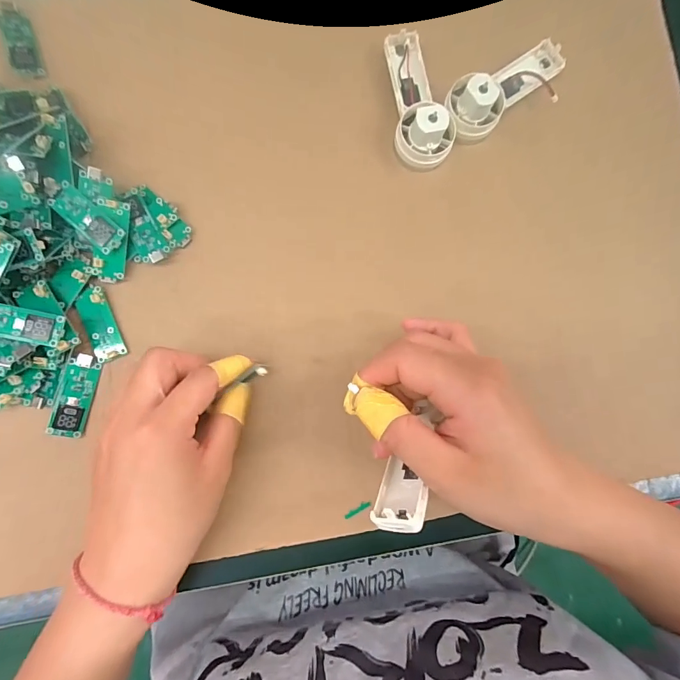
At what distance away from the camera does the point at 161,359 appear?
208 mm

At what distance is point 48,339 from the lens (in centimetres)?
22.8

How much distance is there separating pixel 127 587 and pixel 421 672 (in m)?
0.144

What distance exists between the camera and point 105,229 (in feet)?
0.791

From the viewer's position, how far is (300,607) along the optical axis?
271mm

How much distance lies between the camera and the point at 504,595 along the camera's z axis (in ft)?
0.806

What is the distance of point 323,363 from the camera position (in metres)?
0.252

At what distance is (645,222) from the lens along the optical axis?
0.285 meters

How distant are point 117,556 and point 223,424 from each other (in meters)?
0.075

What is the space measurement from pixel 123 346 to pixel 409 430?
0.196m

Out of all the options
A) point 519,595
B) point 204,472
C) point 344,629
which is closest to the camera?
point 204,472

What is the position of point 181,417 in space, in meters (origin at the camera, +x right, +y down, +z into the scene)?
(-0.079, 0.039, 0.192)

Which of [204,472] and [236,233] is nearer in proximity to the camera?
[204,472]

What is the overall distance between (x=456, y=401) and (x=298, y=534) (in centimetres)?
14.6

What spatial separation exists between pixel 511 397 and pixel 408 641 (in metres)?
0.145

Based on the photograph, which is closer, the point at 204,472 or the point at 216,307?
the point at 204,472

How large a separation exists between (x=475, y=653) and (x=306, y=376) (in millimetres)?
171

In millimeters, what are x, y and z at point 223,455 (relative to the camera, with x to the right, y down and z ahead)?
(-64, 63, 210)

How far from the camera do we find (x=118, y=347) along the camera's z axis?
9.89 inches

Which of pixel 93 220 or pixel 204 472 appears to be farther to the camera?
pixel 93 220

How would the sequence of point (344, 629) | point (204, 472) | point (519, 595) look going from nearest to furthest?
point (204, 472) < point (344, 629) < point (519, 595)

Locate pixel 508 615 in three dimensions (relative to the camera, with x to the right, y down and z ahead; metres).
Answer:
(0.095, 0.156, 0.217)

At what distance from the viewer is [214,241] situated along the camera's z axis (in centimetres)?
26.4
